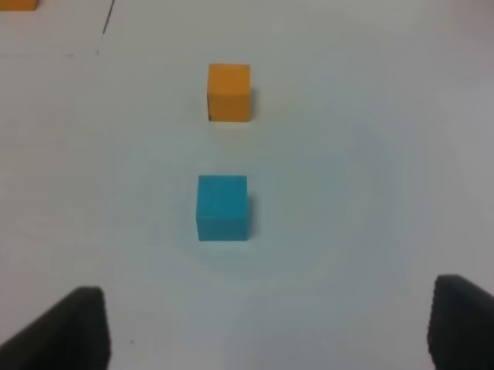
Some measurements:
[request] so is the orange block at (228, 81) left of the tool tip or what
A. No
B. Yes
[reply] B. Yes
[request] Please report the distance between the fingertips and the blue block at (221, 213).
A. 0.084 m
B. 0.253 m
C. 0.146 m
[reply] B. 0.253 m
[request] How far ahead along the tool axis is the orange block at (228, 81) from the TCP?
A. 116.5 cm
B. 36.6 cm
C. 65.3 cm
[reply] B. 36.6 cm
